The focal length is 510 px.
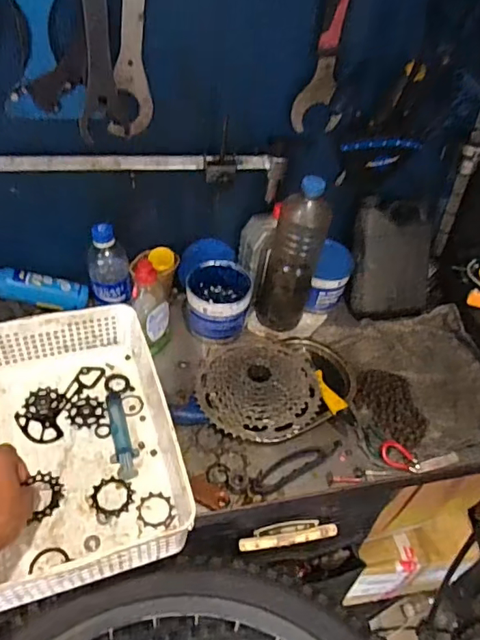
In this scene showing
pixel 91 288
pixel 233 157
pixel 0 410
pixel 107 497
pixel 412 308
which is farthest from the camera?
pixel 412 308

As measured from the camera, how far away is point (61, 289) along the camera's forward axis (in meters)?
0.80

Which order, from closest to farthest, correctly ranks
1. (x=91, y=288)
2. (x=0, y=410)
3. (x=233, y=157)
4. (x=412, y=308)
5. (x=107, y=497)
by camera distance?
(x=107, y=497) < (x=0, y=410) < (x=233, y=157) < (x=91, y=288) < (x=412, y=308)

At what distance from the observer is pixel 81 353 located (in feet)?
2.40

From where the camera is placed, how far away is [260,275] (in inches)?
32.50

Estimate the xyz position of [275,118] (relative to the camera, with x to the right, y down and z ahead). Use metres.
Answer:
(0.052, -0.290, 0.737)

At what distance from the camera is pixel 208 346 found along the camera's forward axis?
831 millimetres

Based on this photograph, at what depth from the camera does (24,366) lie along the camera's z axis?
28.09 inches

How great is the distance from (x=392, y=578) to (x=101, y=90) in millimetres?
1011

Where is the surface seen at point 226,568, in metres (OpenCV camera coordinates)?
(-0.018, 0.333, 0.686)

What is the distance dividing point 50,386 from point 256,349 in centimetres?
29.0

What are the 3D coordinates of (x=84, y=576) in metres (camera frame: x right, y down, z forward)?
(-0.156, 0.257, 0.513)

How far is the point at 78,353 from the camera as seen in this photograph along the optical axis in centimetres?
73.2

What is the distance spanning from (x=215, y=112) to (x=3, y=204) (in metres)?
0.32

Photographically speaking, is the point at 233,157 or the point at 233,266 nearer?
the point at 233,157

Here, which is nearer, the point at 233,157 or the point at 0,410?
the point at 0,410

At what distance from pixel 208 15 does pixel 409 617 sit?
1.39 metres

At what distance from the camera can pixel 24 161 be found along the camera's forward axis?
2.199 feet

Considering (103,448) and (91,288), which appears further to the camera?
(91,288)

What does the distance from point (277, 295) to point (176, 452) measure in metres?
0.33

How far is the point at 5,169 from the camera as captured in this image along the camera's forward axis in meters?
0.67

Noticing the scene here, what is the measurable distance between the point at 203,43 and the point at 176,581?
27.90 inches

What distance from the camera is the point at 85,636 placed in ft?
2.11
